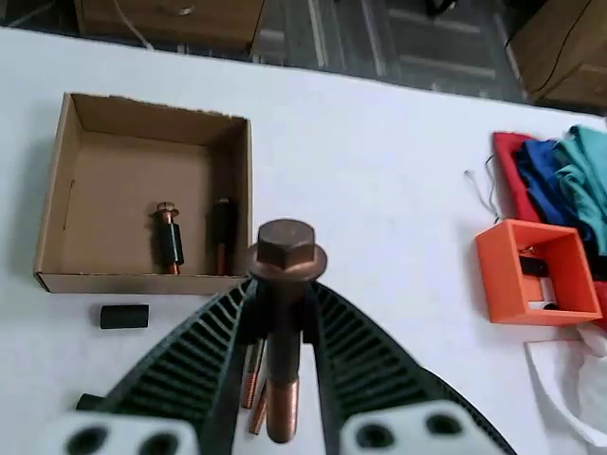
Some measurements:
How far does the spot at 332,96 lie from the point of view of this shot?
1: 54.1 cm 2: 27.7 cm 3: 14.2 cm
1

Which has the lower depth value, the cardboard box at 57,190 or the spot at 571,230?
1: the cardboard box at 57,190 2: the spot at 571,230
1

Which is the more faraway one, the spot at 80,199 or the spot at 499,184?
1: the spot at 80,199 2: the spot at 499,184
2

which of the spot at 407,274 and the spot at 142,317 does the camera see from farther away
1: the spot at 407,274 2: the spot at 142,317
1

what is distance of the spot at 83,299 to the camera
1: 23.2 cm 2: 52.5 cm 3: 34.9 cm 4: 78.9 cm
3

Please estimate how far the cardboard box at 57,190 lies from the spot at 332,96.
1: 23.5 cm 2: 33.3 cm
2

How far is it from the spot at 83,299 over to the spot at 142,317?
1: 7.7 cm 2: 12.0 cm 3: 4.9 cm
3

